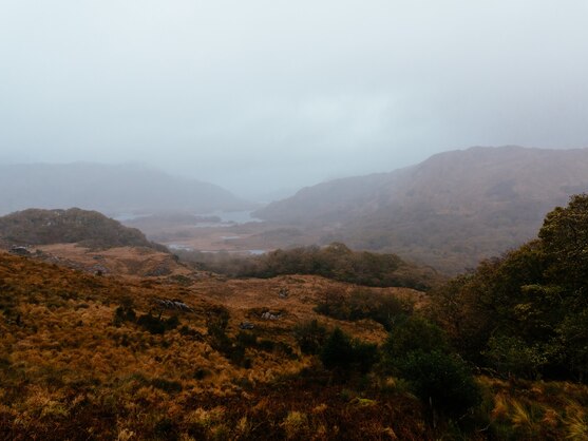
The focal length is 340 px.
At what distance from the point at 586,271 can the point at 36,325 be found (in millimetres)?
32582

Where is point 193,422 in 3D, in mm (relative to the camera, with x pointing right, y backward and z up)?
(-3430, -11852, -6959)

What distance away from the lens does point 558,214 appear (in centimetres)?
2317

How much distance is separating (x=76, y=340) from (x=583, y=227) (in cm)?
3076

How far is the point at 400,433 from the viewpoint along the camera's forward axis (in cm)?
1120

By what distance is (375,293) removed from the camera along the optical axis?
221ft

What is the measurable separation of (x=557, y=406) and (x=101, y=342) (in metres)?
23.2

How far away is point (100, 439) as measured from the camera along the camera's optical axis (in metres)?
10.4

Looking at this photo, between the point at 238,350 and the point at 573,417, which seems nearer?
the point at 573,417

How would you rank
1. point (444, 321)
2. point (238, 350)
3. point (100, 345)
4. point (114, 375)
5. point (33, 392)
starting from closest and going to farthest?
1. point (33, 392)
2. point (114, 375)
3. point (100, 345)
4. point (238, 350)
5. point (444, 321)

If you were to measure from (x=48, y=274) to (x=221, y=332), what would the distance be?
60.0 ft

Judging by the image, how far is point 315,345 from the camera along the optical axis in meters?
28.9

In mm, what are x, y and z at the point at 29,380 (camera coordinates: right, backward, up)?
(-10760, -14258, -6520)

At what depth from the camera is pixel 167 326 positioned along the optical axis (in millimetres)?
26113

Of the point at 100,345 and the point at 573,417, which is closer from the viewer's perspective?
the point at 573,417

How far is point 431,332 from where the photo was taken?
2231 cm

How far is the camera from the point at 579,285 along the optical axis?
20.8 metres

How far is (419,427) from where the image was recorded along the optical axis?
11.6 meters

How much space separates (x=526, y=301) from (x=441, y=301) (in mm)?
10305

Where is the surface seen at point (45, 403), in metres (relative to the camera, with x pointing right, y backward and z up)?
(-8.83, -12.48, -6.55)

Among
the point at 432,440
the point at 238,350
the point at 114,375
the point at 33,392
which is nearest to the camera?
the point at 432,440

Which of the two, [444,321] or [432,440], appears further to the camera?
[444,321]

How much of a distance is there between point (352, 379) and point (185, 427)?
10.0 metres
